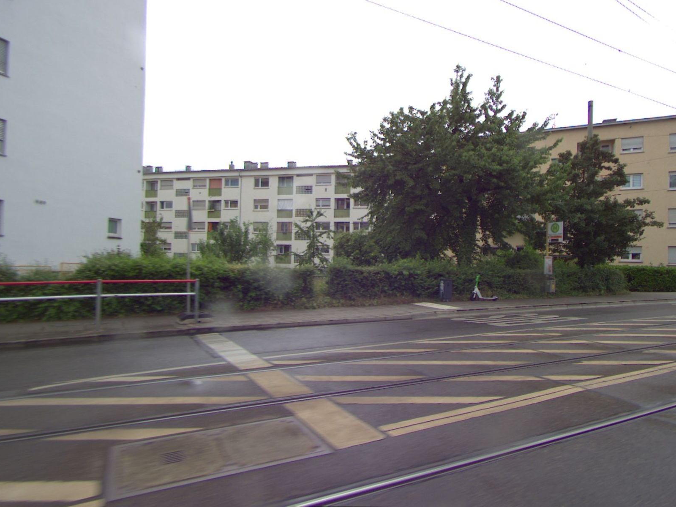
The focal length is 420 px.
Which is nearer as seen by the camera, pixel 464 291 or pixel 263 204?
pixel 464 291

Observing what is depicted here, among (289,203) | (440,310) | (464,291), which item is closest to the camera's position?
(440,310)

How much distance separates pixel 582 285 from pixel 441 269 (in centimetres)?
989

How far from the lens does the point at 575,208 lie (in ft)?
74.0

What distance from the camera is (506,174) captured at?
1840 centimetres

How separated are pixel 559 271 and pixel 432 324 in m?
14.3

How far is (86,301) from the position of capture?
431 inches

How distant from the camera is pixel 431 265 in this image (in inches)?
661

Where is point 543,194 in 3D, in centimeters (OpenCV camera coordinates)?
(990, -274, 1999)

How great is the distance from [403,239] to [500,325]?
12835mm

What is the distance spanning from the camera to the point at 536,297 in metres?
17.4

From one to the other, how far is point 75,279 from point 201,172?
4745 cm

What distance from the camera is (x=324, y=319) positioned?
11.3m

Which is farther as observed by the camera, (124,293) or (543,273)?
(543,273)

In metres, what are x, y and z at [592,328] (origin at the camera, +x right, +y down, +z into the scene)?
(6.00, 1.71, 9.74)

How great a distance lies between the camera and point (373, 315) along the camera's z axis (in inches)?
480

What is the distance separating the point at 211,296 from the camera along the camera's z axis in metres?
12.5

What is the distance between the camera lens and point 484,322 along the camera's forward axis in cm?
1084

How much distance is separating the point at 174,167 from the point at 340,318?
2027 inches

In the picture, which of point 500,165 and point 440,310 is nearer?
point 440,310

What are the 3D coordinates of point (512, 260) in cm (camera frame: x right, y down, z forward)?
(905, 34, 2145)

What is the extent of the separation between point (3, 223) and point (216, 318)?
34.8 ft

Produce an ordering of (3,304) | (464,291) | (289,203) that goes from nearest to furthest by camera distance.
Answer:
(3,304) → (464,291) → (289,203)
